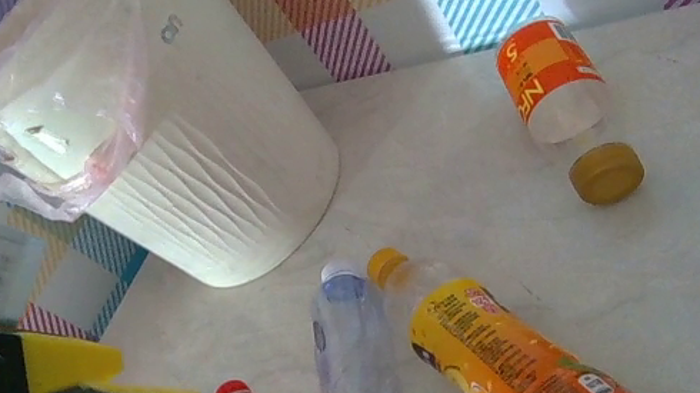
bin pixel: (223, 179)
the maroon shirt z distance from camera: No maroon shirt visible.
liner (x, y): (52, 106)
